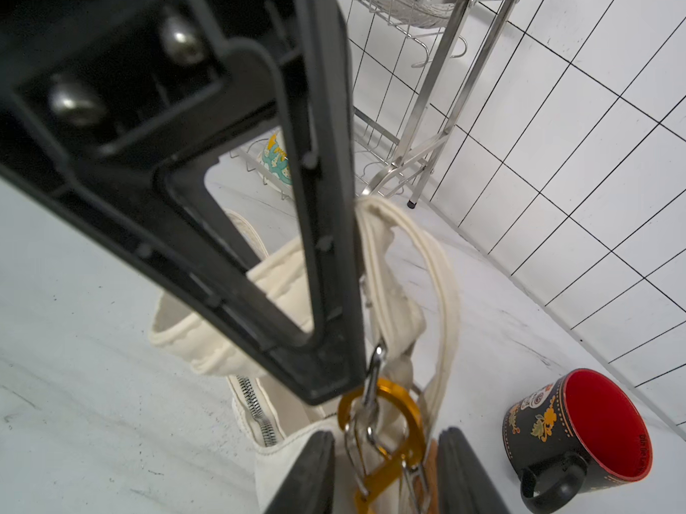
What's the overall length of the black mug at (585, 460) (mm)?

approx. 146 mm

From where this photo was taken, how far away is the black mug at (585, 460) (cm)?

approx. 32.3 cm

